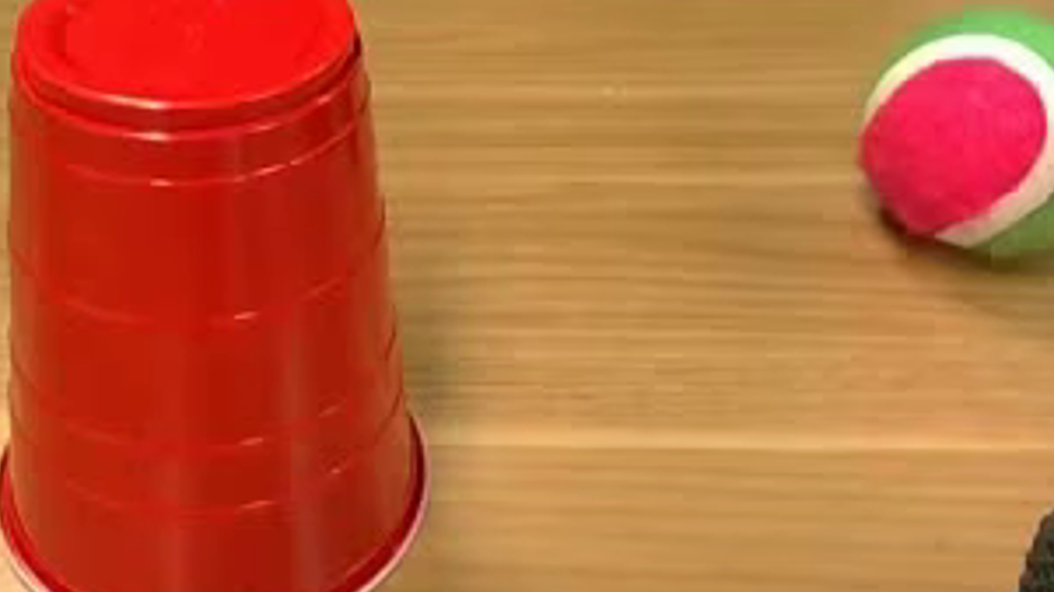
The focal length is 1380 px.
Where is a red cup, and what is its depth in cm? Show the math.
Position in the image: (211, 478)
Edges: (12, 299), (390, 299)
Size in the image = 390 - 12 = 378 px
True size ~ 7.1 cm
Depth = focal length * true size / size in the image = 1380 * 7.1 / 378 = 25.9 cm
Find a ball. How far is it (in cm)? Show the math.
Position in the image: (996, 120)
Edges: (962, 246), (1025, 16)
Size in the image = sqrt((1025 - 962)**2 + (246 - 16)**2) = 238 px
True size ~ 6.2 cm
Depth = focal length * true size / size in the image = 1380 * 6.2 / 238 = 35.9 cm
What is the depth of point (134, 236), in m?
0.229
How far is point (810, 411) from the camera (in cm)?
32.5
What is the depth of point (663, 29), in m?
0.486
